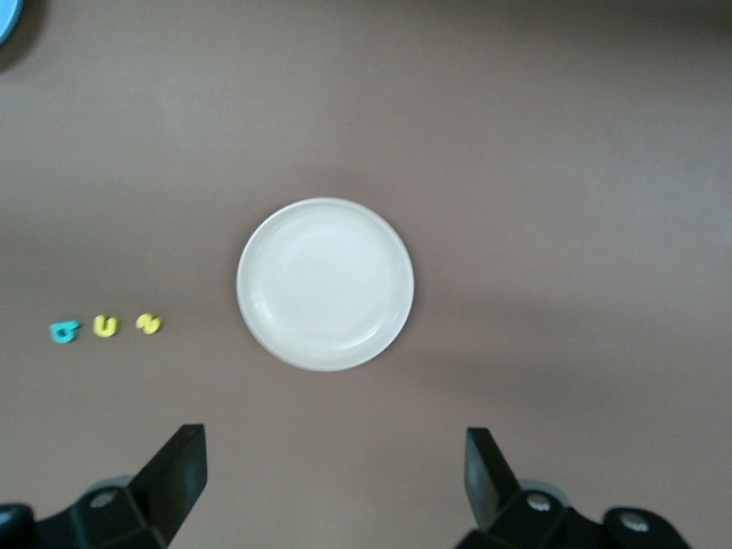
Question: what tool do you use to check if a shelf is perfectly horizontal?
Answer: a spirit level

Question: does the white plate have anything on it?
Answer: no, it's empty

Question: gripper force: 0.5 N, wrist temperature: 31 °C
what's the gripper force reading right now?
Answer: 0.5 N

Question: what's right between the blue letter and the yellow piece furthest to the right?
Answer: a yellow u-shaped letter is between them.

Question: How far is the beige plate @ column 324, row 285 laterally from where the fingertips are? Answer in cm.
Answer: left: 3.8 centimetres

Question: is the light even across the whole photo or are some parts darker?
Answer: it's a bit uneven, with the top right corner darker than the rest.

